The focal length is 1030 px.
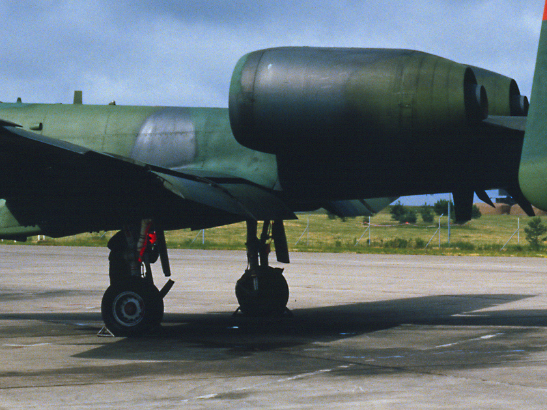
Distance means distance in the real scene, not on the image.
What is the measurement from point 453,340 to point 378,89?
12.9 ft

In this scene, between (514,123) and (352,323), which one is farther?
(352,323)

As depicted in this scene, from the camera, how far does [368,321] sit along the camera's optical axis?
17.5m

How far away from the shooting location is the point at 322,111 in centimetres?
1327

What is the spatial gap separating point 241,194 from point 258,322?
3253 millimetres

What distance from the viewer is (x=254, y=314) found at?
17907 mm

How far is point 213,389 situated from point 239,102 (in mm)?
4476

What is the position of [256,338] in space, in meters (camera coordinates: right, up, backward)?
(-0.25, -1.90, -14.88)

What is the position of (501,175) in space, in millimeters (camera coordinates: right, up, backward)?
(3082, 409, -14379)

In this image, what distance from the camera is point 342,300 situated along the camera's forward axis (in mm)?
21858

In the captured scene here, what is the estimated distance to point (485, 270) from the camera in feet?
110

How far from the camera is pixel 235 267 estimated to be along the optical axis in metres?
34.3

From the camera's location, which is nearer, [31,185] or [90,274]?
[31,185]

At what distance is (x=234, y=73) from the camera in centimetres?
1357

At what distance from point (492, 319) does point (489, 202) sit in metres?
3.32

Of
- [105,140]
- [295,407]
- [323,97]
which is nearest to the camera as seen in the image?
[295,407]

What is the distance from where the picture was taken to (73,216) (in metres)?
14.2

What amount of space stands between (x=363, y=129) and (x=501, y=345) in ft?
11.7

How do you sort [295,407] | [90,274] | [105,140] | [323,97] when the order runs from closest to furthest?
1. [295,407]
2. [323,97]
3. [105,140]
4. [90,274]

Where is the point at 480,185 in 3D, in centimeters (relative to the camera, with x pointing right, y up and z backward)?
(287, 28, -1477)

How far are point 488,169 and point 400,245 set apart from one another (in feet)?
125

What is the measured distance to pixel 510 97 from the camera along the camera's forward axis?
14.4 meters

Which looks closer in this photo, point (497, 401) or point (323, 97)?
point (497, 401)
